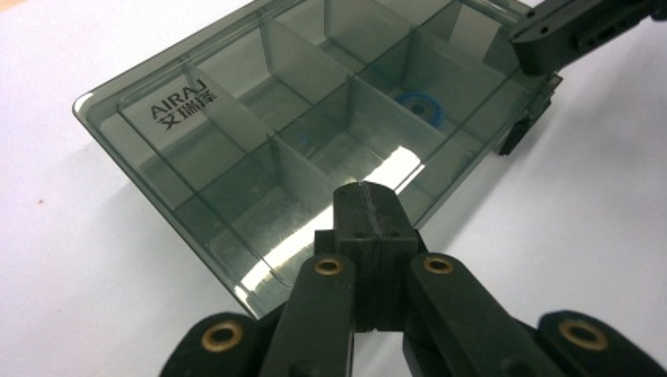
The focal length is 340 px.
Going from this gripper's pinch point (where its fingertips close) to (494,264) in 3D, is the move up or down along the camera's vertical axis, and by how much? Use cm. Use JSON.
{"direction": "down", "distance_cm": 2.7}

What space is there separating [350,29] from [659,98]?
0.199m

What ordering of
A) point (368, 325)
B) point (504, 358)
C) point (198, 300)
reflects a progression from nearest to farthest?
1. point (504, 358)
2. point (368, 325)
3. point (198, 300)

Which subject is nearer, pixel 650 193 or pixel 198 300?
pixel 198 300

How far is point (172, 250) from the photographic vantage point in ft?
0.509

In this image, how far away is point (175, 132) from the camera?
17.8 cm

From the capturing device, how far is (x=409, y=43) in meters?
0.174

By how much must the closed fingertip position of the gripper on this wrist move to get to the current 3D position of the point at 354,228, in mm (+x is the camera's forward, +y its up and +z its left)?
(-29, -2, 4)

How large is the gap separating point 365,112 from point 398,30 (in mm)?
51

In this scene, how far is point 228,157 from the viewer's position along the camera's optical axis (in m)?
0.177

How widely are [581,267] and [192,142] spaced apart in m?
0.201

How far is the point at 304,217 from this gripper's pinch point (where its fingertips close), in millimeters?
55

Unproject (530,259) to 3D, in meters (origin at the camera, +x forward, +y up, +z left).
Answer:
(0.157, -0.033, -0.092)

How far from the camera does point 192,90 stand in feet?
0.543

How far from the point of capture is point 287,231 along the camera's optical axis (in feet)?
0.525

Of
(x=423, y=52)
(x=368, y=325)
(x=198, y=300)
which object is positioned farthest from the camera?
(x=423, y=52)

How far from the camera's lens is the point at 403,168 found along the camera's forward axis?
17.6 centimetres

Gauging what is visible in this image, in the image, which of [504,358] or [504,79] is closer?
[504,358]

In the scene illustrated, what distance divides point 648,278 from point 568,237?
0.117ft

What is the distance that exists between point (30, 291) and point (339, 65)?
16.7 centimetres

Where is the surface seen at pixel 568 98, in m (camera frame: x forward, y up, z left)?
(0.210, 0.056, -0.146)

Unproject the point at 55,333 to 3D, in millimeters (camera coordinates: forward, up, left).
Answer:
(137, -59, 112)

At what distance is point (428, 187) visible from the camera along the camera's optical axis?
0.128m

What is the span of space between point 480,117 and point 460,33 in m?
0.077

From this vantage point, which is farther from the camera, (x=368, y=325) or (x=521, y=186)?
(x=521, y=186)

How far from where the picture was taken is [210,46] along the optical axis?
0.544ft

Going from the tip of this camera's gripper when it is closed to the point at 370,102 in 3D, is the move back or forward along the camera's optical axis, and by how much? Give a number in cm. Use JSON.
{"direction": "forward", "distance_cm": 4.4}
